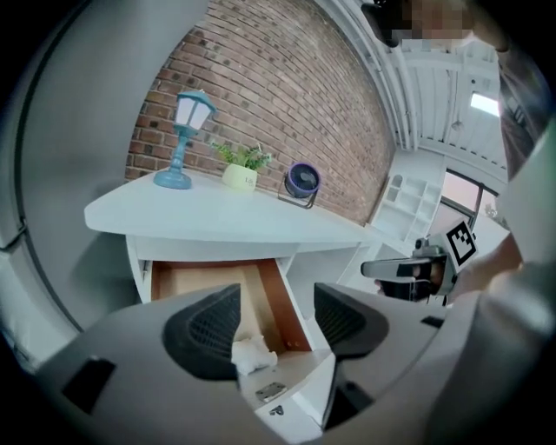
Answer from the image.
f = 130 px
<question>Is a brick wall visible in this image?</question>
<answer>Yes, a brick wall is visible.</answer>
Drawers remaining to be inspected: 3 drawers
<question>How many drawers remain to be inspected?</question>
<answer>There are 3 drawers remaining to be inspected.</answer>
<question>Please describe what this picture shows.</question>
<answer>The picture shows a white desk with an open drawer beneath it, and a blue lamp, a potted plant and a round blue fan-like device on its top.</answer>
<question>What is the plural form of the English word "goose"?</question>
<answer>The plural form of "goose" is "geese".</answer>
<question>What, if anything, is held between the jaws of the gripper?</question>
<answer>The gripper does not appear to be holding anything.</answer>
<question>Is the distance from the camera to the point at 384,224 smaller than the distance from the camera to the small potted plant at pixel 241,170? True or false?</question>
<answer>False.</answer>
